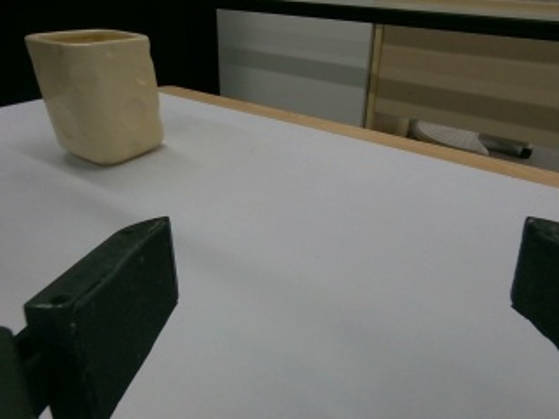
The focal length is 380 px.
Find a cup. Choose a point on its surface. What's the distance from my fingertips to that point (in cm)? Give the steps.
Where the fingertips would meet: pixel (339, 238), depth ~ 11.2 cm
Cup: pixel (93, 65), depth ~ 31.5 cm
Forward = object depth - fingertip depth = 31.5 - 11.2 = 20.3 cm
Right of the fingertips ~ -19.0 cm
Down from the fingertips ~ -13.0 cm
Straight-line distance = sqrt(forward**2 + right**2 + down**2) = sqrt(20.3**2 + (-19.0)**2 + (-13.0)**2) = 30.7 cm
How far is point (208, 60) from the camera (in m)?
1.469
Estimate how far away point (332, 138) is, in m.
0.453
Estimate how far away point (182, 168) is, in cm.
36.8
